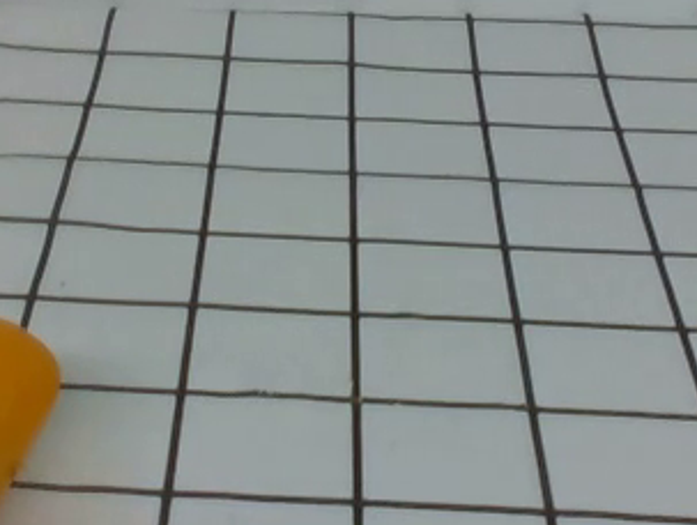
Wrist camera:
(1) From where this photo was taken, how far away is pixel (509, 229)?
Solution: Approx. 17.2 in
(2) Let me know the depth of pixel (571, 328).
Solution: Approx. 15.8 in
(3) What's the range from the camera to pixel (580, 226)?
Solution: Approx. 17.4 in
(4) distance camera pixel (118, 413)
Solution: Approx. 14.1 in
(5) How far from the camera would you say pixel (270, 300) is?
Solution: Approx. 15.8 in
(6) What depth does the camera see pixel (44, 275) at?
Solution: Approx. 15.8 in
(7) Estimate the true distance between pixel (120, 438) and pixel (44, 275).
Solution: Approx. 2.8 in
(8) If you measured straight from pixel (580, 226) to pixel (509, 229) with a ruler, what would you get?
Solution: Approx. 0.9 in
